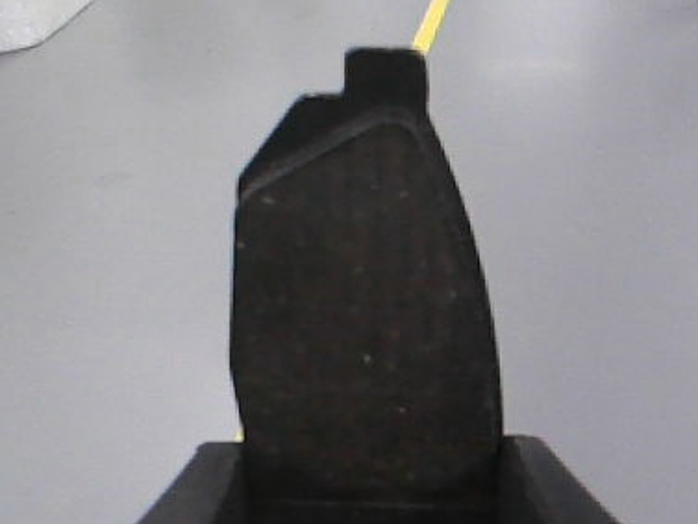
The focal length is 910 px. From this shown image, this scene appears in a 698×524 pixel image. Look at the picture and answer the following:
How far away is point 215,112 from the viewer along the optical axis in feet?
8.226

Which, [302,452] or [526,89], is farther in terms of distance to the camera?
[526,89]

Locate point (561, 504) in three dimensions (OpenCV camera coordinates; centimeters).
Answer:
(2.5, 2.8, 10.6)

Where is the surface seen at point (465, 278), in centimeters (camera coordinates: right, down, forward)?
(1.6, 0.2, 12.6)

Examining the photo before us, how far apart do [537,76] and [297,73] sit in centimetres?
68.9

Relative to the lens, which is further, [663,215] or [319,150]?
[663,215]

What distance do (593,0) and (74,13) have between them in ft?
5.728

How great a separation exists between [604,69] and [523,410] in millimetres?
1407

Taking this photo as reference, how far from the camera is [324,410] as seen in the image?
0.414ft

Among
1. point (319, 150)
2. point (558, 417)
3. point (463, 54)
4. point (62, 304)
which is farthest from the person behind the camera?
point (463, 54)

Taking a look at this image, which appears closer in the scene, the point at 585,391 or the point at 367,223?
the point at 367,223

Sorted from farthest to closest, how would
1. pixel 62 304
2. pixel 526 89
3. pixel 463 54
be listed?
pixel 463 54 > pixel 526 89 > pixel 62 304

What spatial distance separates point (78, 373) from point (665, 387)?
3.402 feet

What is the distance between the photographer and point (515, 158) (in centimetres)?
222.0

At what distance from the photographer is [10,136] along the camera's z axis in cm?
246.7

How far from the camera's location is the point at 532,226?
6.477ft

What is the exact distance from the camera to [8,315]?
181.8 centimetres

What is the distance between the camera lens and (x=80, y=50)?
9.615ft

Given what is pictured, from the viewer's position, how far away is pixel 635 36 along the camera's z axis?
109.43 inches

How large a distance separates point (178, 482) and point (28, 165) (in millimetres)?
2353

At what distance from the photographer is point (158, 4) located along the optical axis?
323.1 cm

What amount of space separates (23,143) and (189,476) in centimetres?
246.7

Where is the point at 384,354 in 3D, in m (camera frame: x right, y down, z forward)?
(0.005, 0.013, 0.126)
